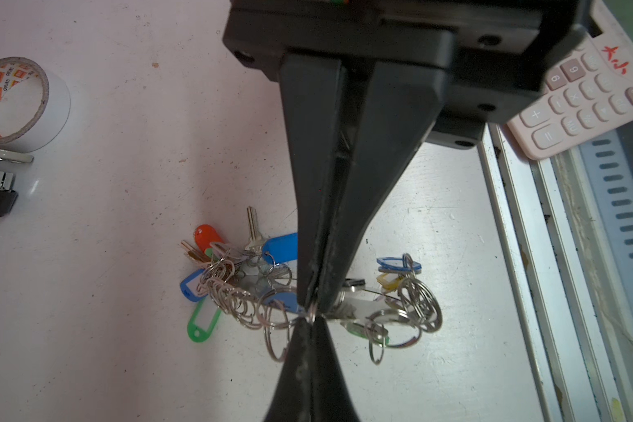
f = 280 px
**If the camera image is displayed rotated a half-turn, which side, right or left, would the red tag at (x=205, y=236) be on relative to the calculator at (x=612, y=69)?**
right

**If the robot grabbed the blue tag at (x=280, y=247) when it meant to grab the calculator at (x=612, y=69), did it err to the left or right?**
left

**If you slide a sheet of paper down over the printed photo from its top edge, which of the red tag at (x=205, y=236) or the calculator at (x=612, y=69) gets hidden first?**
the calculator

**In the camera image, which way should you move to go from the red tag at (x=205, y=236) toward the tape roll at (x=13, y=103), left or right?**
left

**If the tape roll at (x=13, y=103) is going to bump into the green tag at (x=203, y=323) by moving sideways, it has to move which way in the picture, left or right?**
right

